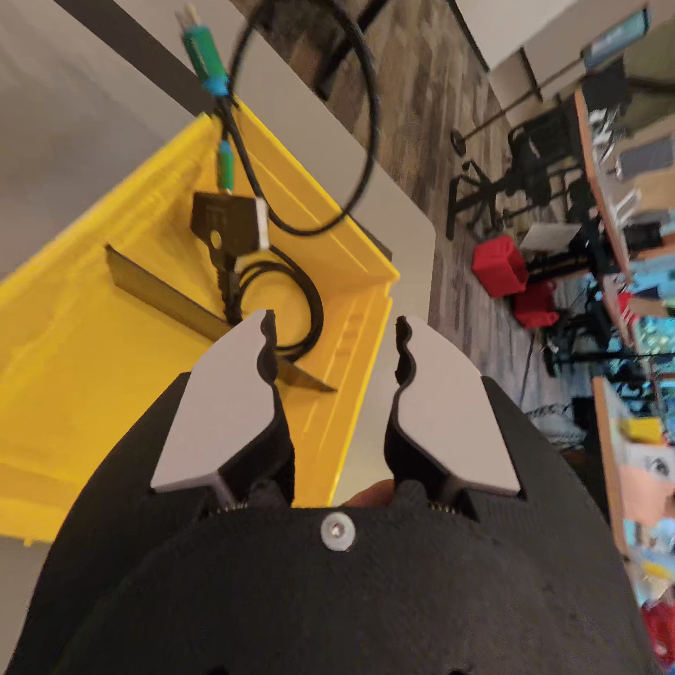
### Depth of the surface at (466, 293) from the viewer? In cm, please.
223.1

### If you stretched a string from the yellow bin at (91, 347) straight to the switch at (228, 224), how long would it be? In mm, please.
136

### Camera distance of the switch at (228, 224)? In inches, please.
8.8

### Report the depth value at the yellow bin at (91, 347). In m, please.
0.210

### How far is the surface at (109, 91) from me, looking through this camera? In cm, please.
24.6

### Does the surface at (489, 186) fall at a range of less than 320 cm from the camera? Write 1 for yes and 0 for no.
1

